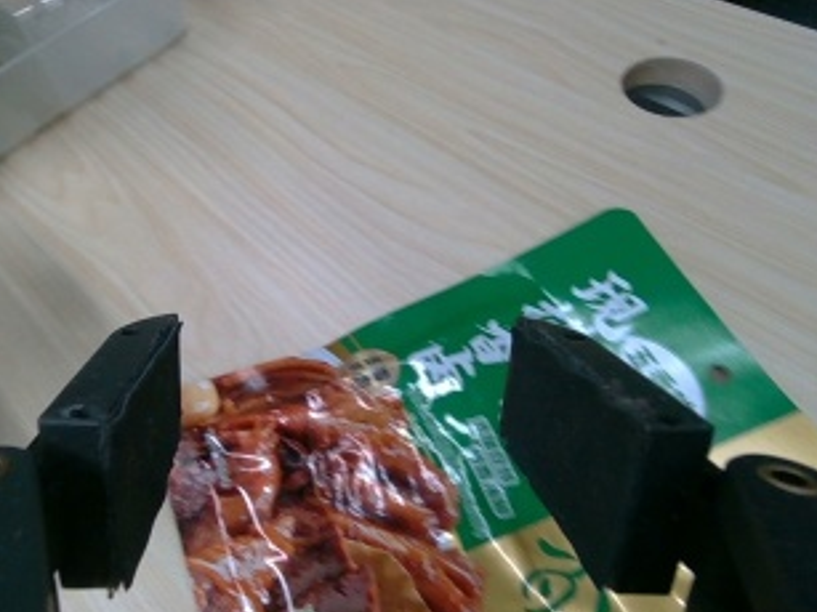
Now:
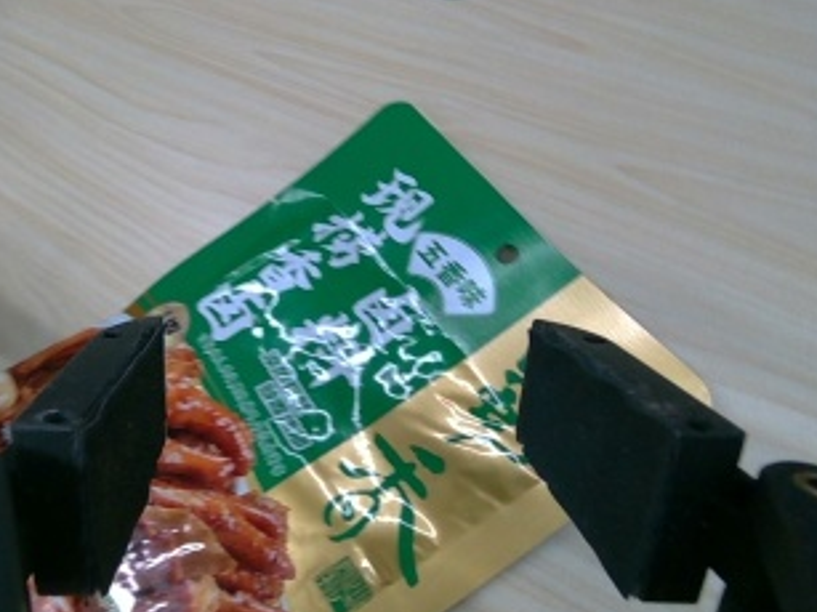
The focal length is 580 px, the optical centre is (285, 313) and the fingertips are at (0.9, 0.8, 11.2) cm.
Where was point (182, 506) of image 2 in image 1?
[384, 548]
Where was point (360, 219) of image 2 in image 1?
[569, 310]
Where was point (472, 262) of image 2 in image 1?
[681, 374]
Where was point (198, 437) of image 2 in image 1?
[402, 484]
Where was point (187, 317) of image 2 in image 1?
[397, 368]
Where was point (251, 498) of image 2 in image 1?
[452, 555]
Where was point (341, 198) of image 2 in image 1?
[552, 286]
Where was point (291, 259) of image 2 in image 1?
[500, 334]
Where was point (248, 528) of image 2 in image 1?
[447, 582]
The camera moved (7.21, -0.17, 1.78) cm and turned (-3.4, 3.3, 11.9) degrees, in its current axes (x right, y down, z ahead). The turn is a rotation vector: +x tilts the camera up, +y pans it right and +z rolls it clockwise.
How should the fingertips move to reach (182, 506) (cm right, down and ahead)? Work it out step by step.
Same point in image 1: (384, 548)
Lens distortion: small
Corrected for the turn = (384, 548) rotated by (3.4, -3.3, -11.9) degrees = (390, 486)
Disparity in x = 390 - 182 = 208 px
Pixels from centre = 390 - 285 = 105 px
Depth = (focal length × move right - pixels from centre × move ahead) / disparity = (580 × 7.21 - 105 × 1.78) / 208 = (4181.8 - 186.9) / 208 = 3994.9 / 208 = 19.2 cm
Right of the camera = (x - centre x) × depth / focal length = (182 - 285) × 19.2 / 580 = -3.4 cm
Down from the camera = (y - centre y) × depth / focal length = (506 - 313) × 19.2 / 580 = 6.4 cm
From the fingertips = (right, down, depth) - fingertips = (-3.4, 6.4, 19.2) - (0.9, 0.8, 11.2) = (-4.3, 5.6, 8.0) cm
Is that point where the fingertips would close? no
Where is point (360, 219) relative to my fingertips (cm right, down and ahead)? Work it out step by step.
Same point in image 1: (569, 310)
Lens distortion: small
Corrected for the turn = (569, 310) rotated by (3.4, -3.3, -11.9) degrees = (520, 222)
Disparity in x = 520 - 360 = 160 px
Pixels from centre = 520 - 285 = 235 px
Depth = (focal length × move right - pixels from centre × move ahead) / disparity = (580 × 7.21 - 235 × 1.78) / 160 = (4181.8 - 418.3) / 160 = 3763.5 / 160 = 23.5 cm
Right of the camera = (x - centre x) × depth / focal length = (360 - 285) × 23.5 / 580 = 3.0 cm
Down from the camera = (y - centre y) × depth / focal length = (219 - 313) × 23.5 / 580 = -3.8 cm
From the fingertips = (right, down, depth) - fingertips = (3.0, -3.8, 23.5) - (0.9, 0.8, 11.2) = (2.1, -4.6, 12.3) cm
Is that point where the fingertips would close? no
